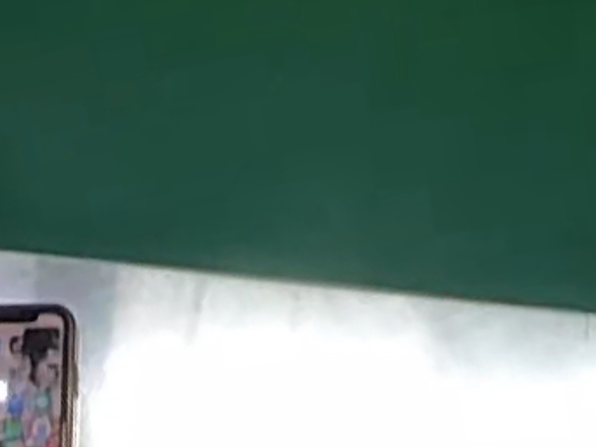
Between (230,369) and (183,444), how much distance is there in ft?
0.170

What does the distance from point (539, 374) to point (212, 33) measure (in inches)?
13.84

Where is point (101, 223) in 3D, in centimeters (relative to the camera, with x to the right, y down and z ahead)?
(-14.6, 0.0, 71.2)

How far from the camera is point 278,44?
0.749m

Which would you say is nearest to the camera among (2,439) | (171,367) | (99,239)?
(2,439)

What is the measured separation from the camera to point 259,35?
745 mm

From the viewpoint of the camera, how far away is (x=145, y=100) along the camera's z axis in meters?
0.725

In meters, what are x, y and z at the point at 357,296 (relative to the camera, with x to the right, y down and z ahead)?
(0.035, 0.044, 0.585)

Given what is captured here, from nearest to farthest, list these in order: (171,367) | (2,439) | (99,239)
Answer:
(2,439)
(171,367)
(99,239)

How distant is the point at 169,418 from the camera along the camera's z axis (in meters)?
0.552

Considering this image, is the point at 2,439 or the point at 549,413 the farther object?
the point at 549,413

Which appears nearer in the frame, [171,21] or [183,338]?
[183,338]

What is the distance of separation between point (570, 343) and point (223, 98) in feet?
1.056

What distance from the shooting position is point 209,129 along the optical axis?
744 mm

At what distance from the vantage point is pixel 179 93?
73.3 centimetres

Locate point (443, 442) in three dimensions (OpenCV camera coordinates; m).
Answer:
(0.086, 0.130, 0.572)

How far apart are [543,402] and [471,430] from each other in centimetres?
4.4

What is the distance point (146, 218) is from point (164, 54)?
12.3 cm

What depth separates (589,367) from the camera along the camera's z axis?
0.566 metres

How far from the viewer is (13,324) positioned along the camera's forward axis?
534 mm

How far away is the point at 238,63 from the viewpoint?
2.445 ft

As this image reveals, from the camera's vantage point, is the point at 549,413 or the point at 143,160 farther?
the point at 143,160

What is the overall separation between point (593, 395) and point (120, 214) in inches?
14.01
